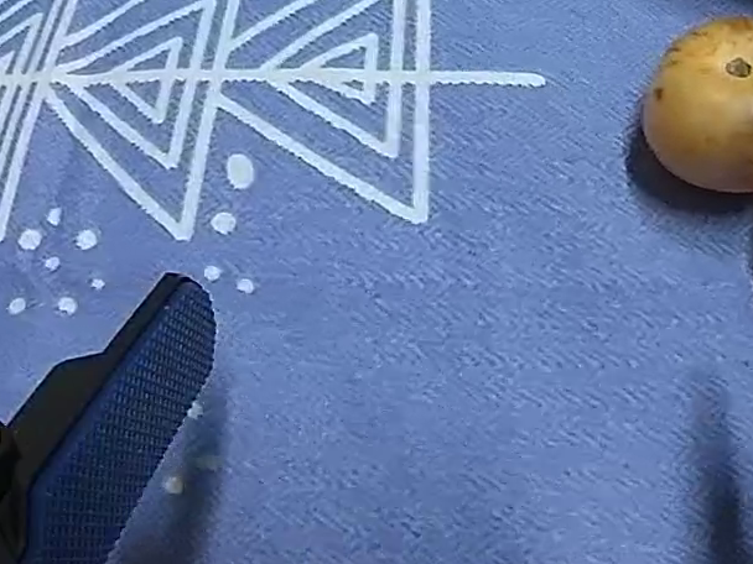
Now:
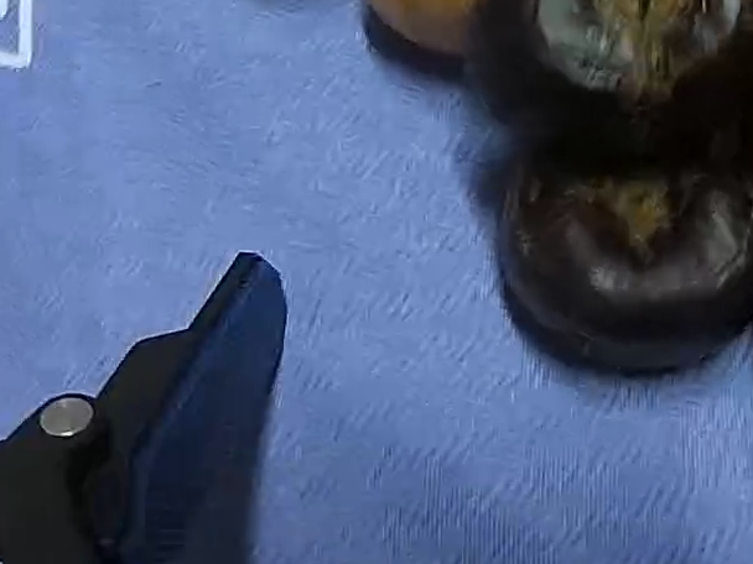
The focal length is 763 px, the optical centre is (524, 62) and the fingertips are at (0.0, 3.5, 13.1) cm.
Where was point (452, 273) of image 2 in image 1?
out of view
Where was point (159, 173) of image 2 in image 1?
[562, 376]
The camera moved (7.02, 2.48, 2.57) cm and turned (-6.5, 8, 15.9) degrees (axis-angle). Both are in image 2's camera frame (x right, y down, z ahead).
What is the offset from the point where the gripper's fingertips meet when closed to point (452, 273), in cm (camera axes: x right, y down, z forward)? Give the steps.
In image 1: out of view, so can't triangulate
Depth ≈ 12.2 cm
Right of the camera = (x − centre x) × depth / focal length = (452 − 524) × 12.2 / 763 = -1.2 cm
Down from the camera = (y − centre y) × depth / focal length = (273 − 62) × 12.2 / 763 = 3.4 cm
From the fingertips = (right, down, depth) − fingertips = (-1.2, 3.4, 12.2) − (0.0, 3.5, 13.1) = (-1.2, -0.1, -0.9) cm
Would closing now pinch that exact spot? yes
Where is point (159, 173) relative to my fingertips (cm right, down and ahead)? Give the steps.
In image 1: (562, 376)
Lens distortion: too large to triangulate
Depth ≈ 12.9 cm
Right of the camera ≈ -6.8 cm
Down from the camera ≈ 2.1 cm
From the fingertips = (right, down, depth) − fingertips = (-6.8, 2.1, 12.9) − (0.0, 3.5, 13.1) = (-6.8, -1.4, -0.2) cm
Would closing now pinch that exact spot? no
